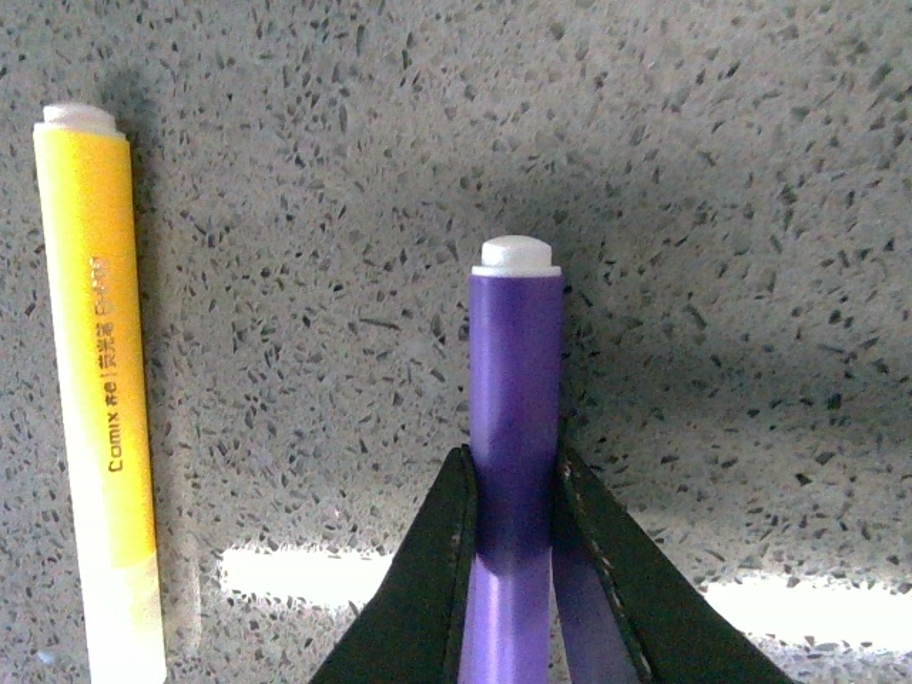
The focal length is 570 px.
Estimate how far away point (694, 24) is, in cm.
8.6
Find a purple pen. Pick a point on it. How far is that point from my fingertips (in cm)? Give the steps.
Where the fingertips would meet: at (505, 470), depth: about 10.2 cm
Purple pen: at (517, 288), depth: about 8.8 cm
Forward = object depth - fingertip depth = 8.8 - 10.2 = -1.4 cm
Right of the fingertips: about 0.1 cm
Down from the fingertips: about -3.1 cm
Distance = sqrt(forward^2 + right^2 + down^2) = sqrt((-1.4)^2 + 0.1^2 + (-3.1)^2) = 3.4 cm
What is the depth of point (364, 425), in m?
0.113
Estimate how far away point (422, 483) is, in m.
0.112
